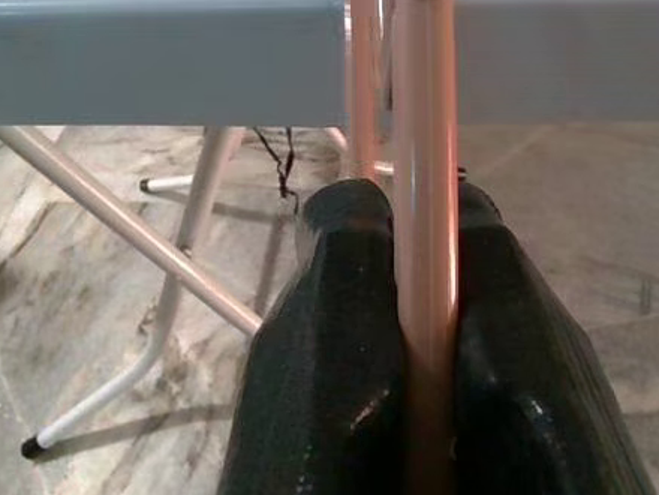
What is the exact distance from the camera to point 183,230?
602 millimetres

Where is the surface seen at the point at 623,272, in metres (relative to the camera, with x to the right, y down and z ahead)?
(0.466, 0.040, 0.939)

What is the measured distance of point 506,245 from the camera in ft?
0.22

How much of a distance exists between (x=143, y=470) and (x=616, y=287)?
73.0 centimetres

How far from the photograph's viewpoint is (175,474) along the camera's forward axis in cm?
83.6

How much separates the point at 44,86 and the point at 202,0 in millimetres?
58

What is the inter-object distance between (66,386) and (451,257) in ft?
3.23

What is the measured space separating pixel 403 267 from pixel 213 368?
0.90 m

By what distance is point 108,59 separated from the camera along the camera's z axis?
0.17 metres

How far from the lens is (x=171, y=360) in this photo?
0.94 metres

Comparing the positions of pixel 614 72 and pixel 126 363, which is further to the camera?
pixel 126 363

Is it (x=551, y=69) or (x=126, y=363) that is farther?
(x=126, y=363)

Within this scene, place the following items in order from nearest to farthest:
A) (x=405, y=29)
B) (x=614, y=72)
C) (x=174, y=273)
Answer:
(x=405, y=29)
(x=614, y=72)
(x=174, y=273)

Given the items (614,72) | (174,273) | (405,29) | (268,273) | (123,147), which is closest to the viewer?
(405,29)

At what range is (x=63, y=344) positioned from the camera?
3.244 ft

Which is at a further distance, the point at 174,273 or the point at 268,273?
the point at 268,273

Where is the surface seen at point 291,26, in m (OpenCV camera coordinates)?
(-0.010, -0.056, 0.154)

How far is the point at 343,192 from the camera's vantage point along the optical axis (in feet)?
0.25

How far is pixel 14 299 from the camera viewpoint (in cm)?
106.0

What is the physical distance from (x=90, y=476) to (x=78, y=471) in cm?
1.9

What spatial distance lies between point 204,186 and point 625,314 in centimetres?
67.0

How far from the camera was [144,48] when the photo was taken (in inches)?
6.51

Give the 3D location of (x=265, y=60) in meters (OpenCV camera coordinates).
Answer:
(-0.017, -0.050, 0.162)
